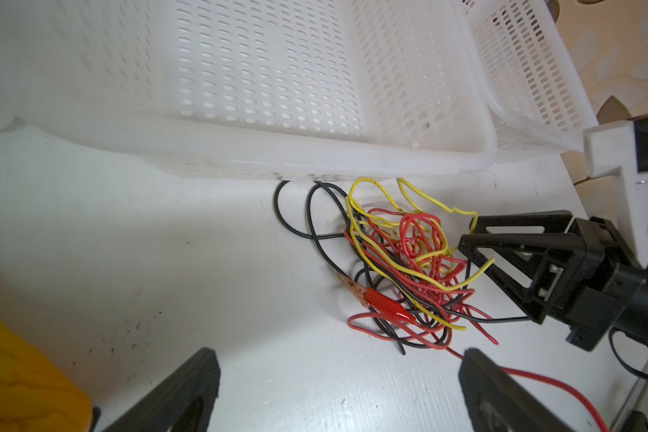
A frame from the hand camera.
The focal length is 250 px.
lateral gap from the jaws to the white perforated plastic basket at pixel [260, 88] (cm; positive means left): +7
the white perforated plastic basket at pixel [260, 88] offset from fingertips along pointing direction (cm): 19
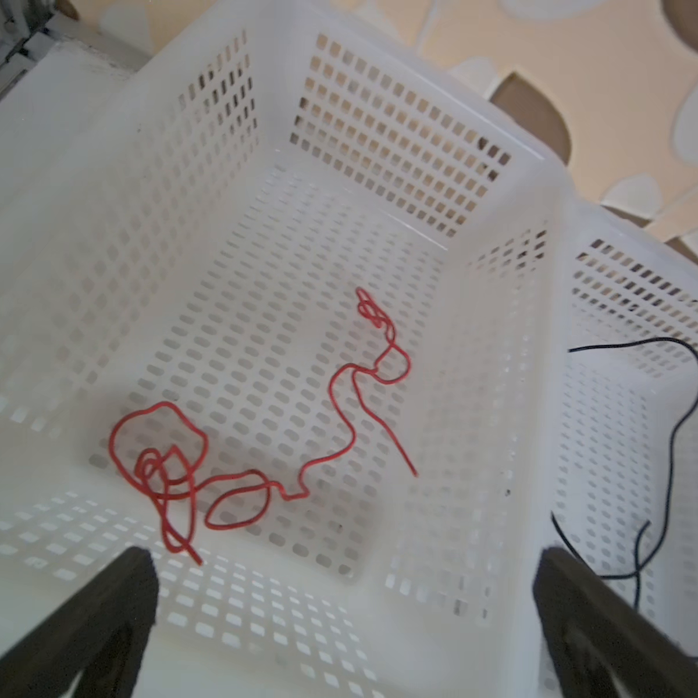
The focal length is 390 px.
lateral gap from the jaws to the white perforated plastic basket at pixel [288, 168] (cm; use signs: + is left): +5
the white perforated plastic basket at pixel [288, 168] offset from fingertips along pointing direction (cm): 30
